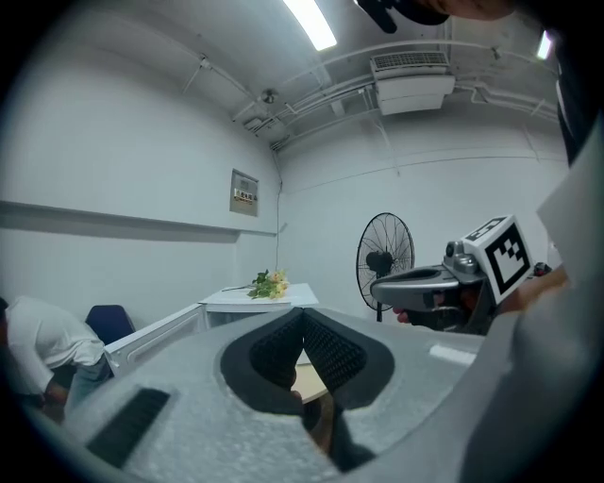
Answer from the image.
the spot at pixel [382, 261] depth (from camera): 3.5 feet.
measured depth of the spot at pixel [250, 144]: 5.9 feet.
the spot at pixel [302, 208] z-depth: 6.8 feet.
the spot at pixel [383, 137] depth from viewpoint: 5.0 feet.
